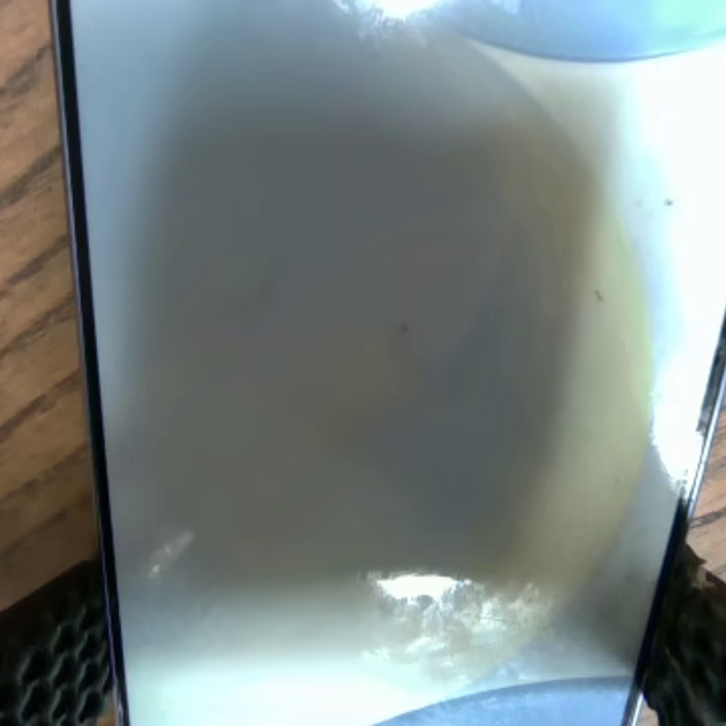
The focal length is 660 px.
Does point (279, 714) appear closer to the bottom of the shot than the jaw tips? Yes.
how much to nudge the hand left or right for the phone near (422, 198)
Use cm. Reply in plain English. The left/right gap between the gripper fingers and the phone near (422, 198) measures 0.8 centimeters to the right.
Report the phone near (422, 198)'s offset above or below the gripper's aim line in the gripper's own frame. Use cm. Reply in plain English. To bring the jaws onto the phone near (422, 198) vertically in the wrist view, the gripper should travel 5.7 centimeters up.
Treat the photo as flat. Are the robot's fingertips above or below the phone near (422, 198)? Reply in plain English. In the photo, the robot's fingertips are below the phone near (422, 198).
